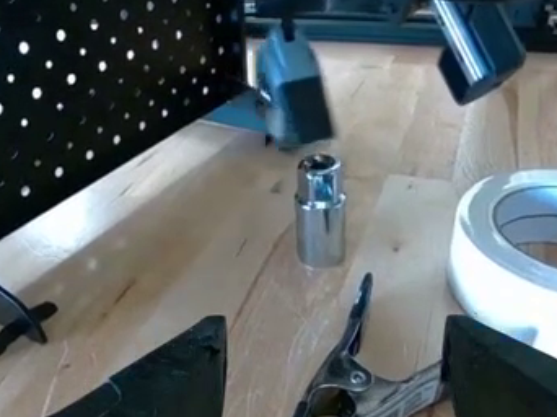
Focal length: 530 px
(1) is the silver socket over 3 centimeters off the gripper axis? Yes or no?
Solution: No.
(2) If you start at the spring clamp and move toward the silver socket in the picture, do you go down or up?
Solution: up
